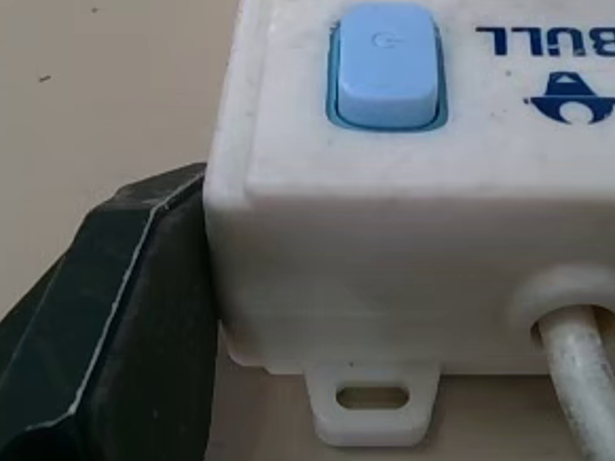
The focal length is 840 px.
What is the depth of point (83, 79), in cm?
12.6
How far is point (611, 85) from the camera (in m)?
0.089
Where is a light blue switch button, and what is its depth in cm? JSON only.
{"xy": [381, 72], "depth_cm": 8.4}
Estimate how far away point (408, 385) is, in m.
0.093
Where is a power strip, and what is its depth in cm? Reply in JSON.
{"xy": [476, 151], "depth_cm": 8.2}
